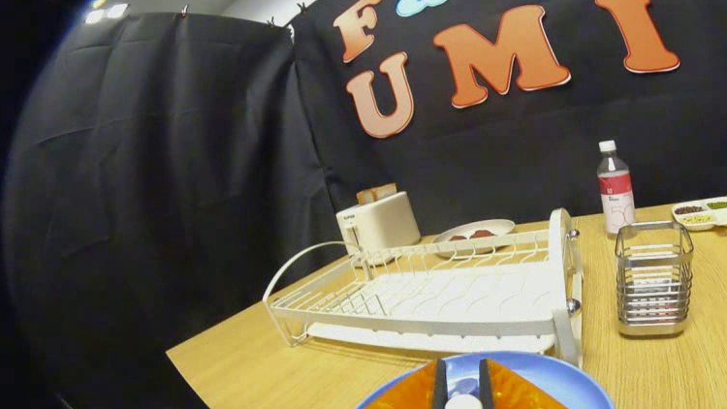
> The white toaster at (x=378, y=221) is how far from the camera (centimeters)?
72.6 cm
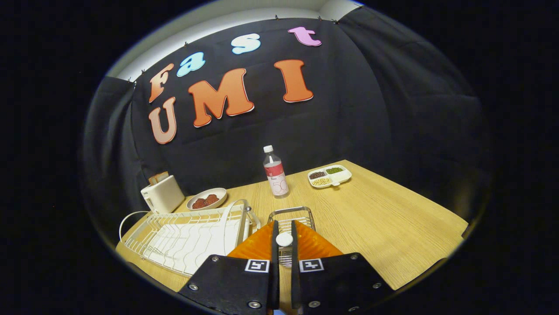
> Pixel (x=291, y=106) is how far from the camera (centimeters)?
62.5 cm
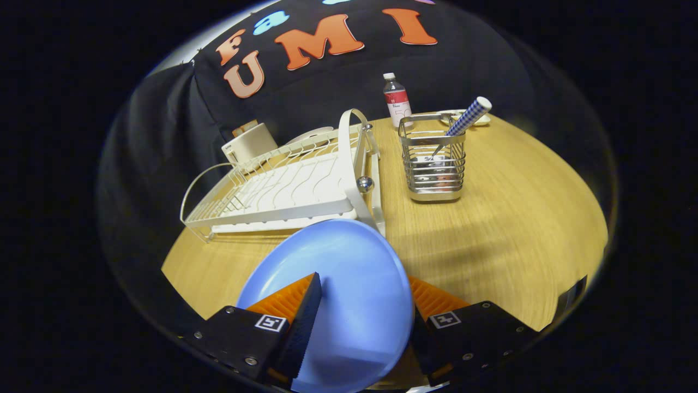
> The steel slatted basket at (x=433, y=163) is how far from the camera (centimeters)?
18.1 cm
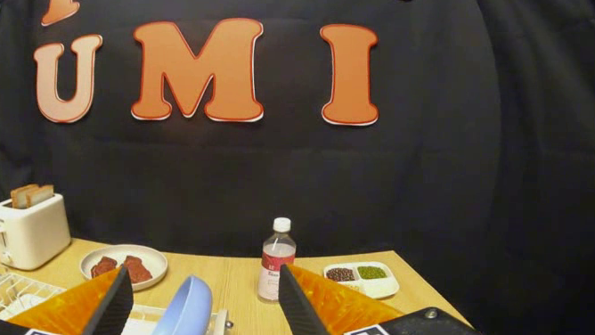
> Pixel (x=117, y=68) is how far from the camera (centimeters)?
62.5 cm
